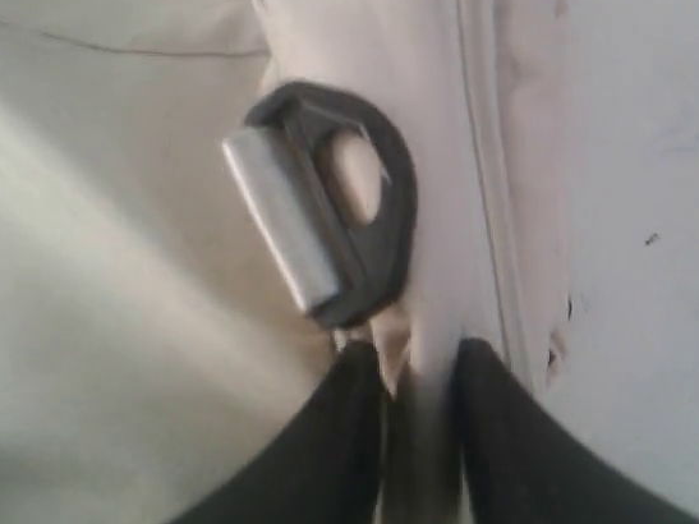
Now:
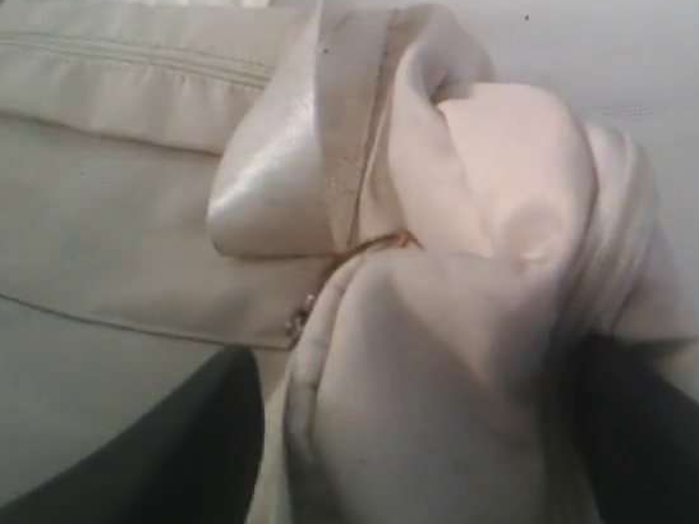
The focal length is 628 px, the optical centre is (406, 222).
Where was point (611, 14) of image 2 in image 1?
out of view
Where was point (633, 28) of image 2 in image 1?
out of view
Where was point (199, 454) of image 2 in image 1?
on the gripper
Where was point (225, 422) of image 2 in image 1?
on the gripper
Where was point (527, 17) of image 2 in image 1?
out of view
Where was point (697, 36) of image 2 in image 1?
out of view
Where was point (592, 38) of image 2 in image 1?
out of view
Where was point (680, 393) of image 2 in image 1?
on the gripper
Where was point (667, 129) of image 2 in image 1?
out of view
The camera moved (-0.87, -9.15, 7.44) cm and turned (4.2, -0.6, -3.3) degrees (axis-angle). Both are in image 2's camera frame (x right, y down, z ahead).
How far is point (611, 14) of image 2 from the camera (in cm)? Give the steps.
In image 1: out of view, so can't triangulate
Estimated depth: about 29.3 cm
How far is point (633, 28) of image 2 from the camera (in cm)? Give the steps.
In image 1: out of view, so can't triangulate
Estimated depth: about 28.9 cm
